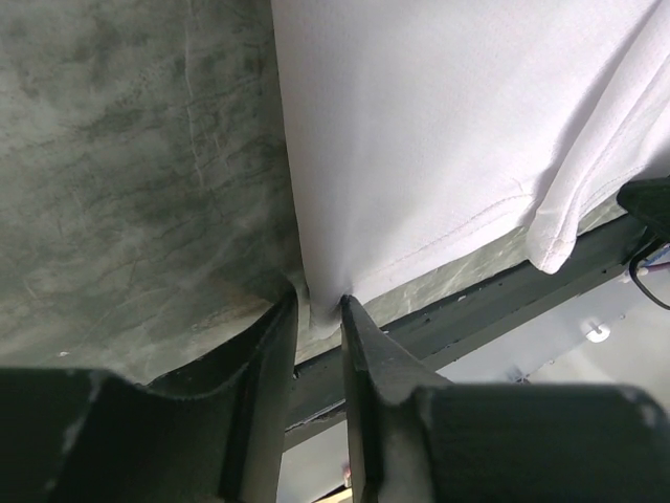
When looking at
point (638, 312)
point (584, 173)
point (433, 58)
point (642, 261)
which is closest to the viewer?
point (433, 58)

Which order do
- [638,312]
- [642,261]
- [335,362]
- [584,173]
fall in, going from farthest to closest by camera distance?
[638,312], [642,261], [335,362], [584,173]

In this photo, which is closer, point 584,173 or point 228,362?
point 228,362

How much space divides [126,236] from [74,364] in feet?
0.173

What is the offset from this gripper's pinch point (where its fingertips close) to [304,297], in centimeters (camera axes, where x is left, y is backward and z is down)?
(0.5, -0.4, -0.2)

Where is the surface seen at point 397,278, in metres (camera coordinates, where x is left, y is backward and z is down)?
(-0.026, -0.168, 0.010)

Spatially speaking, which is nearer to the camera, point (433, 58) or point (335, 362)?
point (433, 58)

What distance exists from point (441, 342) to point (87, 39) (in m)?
0.257

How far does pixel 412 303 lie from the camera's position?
21.0cm

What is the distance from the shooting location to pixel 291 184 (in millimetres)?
107

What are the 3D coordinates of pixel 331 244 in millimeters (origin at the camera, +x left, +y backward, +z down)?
(1, -130, -3)

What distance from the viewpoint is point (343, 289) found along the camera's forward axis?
153mm

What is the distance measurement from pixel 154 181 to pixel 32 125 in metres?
0.023

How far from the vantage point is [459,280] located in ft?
0.712

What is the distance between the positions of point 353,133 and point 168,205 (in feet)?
0.154

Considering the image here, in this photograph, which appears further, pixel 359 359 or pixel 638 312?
pixel 638 312

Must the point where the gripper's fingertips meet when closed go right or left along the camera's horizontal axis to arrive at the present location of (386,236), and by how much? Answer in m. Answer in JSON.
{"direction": "right", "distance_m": 0.024}

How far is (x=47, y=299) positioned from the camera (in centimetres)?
9.7

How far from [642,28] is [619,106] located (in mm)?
24

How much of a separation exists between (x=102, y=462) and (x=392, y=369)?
0.181 feet

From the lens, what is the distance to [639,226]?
1.015 feet

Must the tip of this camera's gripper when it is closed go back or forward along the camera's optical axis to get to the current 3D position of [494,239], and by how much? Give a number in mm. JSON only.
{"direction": "forward", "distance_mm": 36}

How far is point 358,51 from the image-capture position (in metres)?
0.084

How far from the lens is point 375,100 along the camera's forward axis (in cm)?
9.5

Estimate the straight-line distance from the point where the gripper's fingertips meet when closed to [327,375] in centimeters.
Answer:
8.6

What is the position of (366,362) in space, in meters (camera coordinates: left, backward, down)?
(-0.007, -0.086, 0.023)

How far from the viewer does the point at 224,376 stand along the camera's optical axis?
7.6 cm
